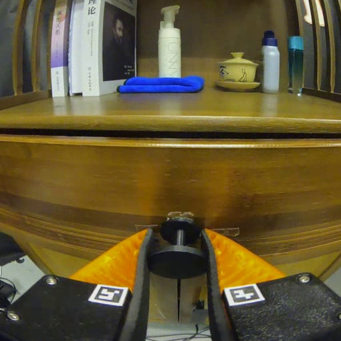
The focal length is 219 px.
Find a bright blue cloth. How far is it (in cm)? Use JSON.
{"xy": [162, 84], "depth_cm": 35.4}
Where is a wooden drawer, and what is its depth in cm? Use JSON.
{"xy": [184, 184], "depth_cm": 14.9}
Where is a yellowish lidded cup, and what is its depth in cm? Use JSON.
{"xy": [238, 71], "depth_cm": 36.2}
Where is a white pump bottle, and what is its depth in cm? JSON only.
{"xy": [169, 45], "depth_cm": 36.8}
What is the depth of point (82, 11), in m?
0.291
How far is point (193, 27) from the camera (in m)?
0.445
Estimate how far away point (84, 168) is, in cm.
15.1
